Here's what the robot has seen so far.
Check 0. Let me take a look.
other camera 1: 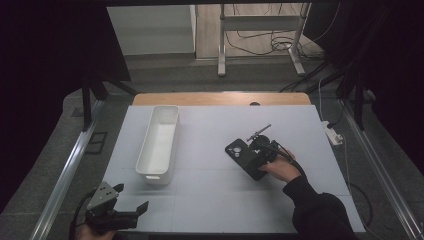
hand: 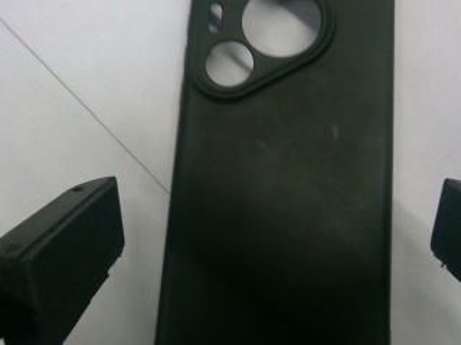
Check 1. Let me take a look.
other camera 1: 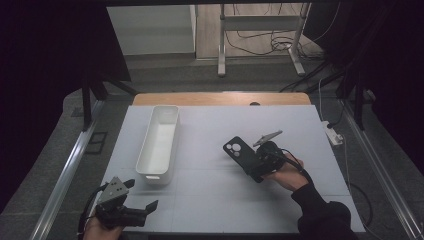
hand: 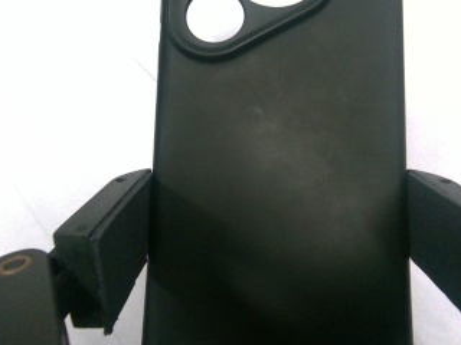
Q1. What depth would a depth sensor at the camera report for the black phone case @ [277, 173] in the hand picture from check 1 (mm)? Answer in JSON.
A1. {"estimate_mm": 83}

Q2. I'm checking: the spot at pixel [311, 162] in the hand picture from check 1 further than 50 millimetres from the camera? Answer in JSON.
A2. {"estimate": true}

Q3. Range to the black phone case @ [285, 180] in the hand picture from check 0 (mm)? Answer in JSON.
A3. {"estimate_mm": 110}

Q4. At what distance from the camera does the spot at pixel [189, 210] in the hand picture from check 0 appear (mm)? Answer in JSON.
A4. {"estimate_mm": 113}

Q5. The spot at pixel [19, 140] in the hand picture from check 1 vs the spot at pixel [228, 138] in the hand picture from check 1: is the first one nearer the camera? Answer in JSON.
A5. {"estimate": false}

